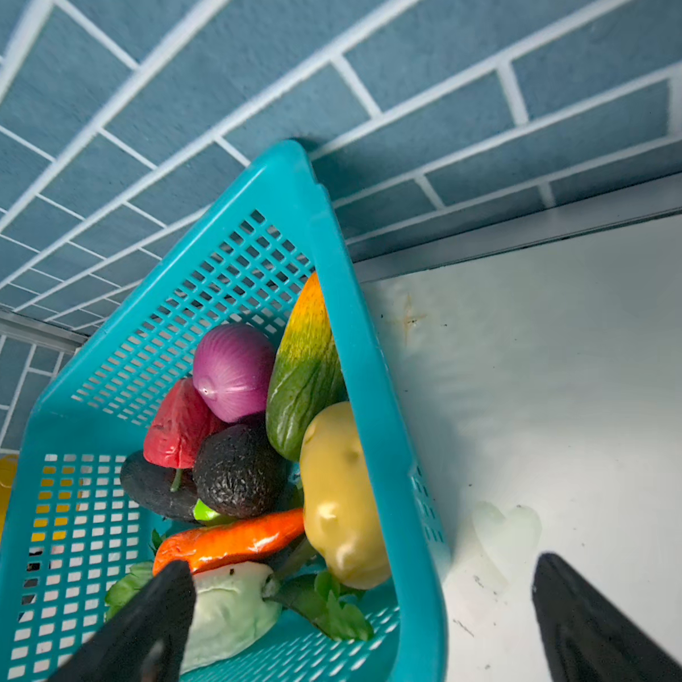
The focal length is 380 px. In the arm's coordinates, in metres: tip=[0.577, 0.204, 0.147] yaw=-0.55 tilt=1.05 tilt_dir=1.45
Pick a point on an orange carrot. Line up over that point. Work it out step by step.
Orange carrot: at (247, 541)
Going straight down, the gripper lands at: (395, 573)
Error right in the picture ≈ -0.146 m
Error up in the picture ≈ 0.012 m
Picture right, in the arm's axes = (cos(yaw), sin(yaw)) = (cos(-0.55), sin(-0.55)) = (0.853, -0.523)
Picture up, in the arm's axes = (-sin(yaw), cos(yaw)) = (0.523, 0.853)
Move = error right × picture right + error up × picture up = -0.146 × (0.853, -0.523) + 0.012 × (0.523, 0.853) = (-0.118, 0.087) m
New position = tip + move = (0.577, 0.204) + (-0.118, 0.087) = (0.459, 0.291) m
Distance to move = √((-0.118)² + 0.087²) = 0.147 m
Lined up already (within 0.02 m)? 0.147 ≥ 0.02, so no
